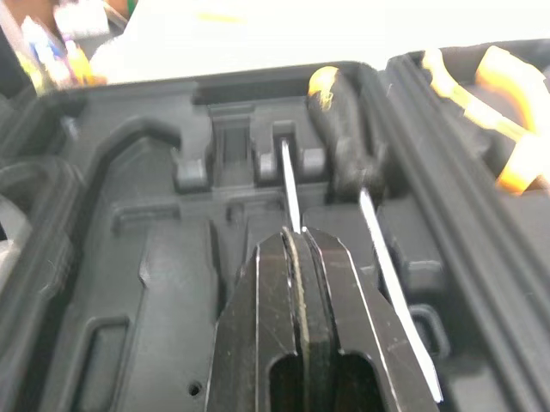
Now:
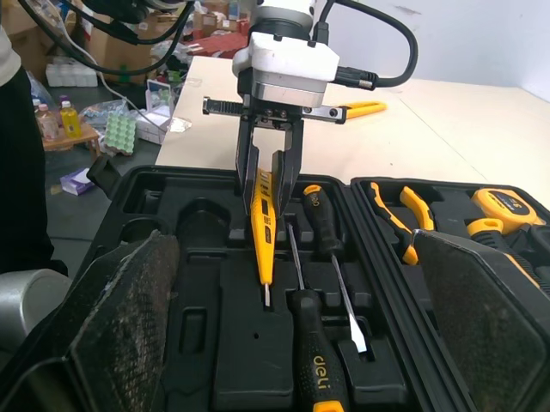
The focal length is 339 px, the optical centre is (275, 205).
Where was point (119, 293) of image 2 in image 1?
on the gripper
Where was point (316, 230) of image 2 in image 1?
[330, 145]
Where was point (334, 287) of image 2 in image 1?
[365, 255]
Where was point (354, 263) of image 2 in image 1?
[404, 202]
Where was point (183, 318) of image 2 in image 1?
[88, 340]
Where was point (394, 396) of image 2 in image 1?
out of view
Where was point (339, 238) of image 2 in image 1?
[373, 153]
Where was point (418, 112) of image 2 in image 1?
out of view
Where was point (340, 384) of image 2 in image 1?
out of view
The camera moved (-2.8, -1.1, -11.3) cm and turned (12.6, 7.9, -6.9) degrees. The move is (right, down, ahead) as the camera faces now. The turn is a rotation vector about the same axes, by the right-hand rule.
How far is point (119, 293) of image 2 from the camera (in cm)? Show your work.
Match in image 1: it moves with the camera, so can't triangulate
Estimated depth ≈ 6.3 cm
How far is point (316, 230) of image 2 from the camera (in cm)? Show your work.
Match in image 1: (330, 145)
Lens distortion: small
Corrected for the turn = (330, 145) rotated by (-12.6, -7.9, 6.9) degrees = (284, 224)
Parallax in x = 284 - 316 = -32 px
Pixels from centre = 284 - 275 = 9 px
Depth = (focal length * move right - pixels from centre * move ahead) / parallax = (339 * (-2.8) - 9 * (-11.3)) / (-32) = (-949.2 - (-101.7)) / (-32) = -847.5 / (-32) = 26.5 cm
